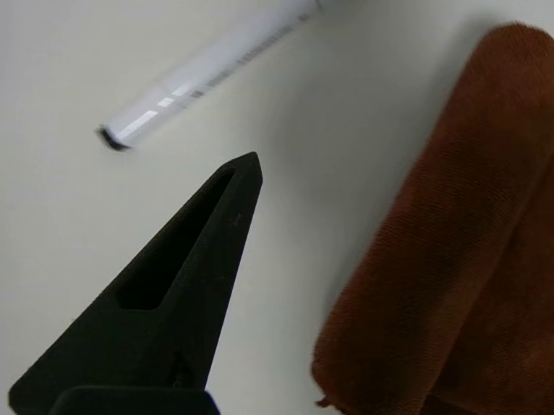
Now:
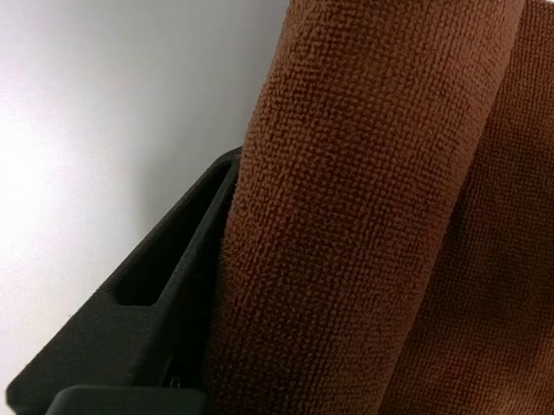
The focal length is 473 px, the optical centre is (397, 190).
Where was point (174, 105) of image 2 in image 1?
[363, 157]
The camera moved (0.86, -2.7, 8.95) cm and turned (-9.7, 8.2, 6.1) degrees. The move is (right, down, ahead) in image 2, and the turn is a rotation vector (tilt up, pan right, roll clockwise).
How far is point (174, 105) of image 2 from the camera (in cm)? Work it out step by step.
In image 1: (363, 157)
Lens distortion: small
With the camera's turn undone = (363, 157) rotated by (9.7, -8.2, -6.1) degrees = (284, 81)
Parallax in x = 284 - 174 = 110 px
Pixels from centre = 284 - 397 = -113 px
Depth = (focal length · move right - pixels from centre · move ahead) / parallax = (473 · 0.86 - (-113) · 8.95) / 110 = (406.78 - (-1011.35)) / 110 = 1418.13 / 110 = 12.9 cm
